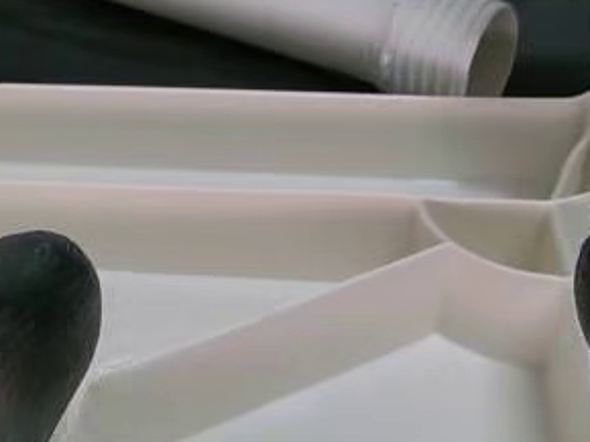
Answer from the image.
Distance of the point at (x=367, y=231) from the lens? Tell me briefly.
Close to 20.6cm.

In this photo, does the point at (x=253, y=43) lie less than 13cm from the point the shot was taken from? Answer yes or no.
No.

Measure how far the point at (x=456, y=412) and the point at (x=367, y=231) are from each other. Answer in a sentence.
They're about 5.0cm apart.

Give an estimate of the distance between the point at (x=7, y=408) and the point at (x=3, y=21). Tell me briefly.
Looks like 31.3cm.

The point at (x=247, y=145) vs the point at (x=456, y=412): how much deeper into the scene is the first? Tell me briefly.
Estimated 7.1cm.

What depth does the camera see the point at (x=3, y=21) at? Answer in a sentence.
I'd say 35.0cm.

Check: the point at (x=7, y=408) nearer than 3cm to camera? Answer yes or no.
No.

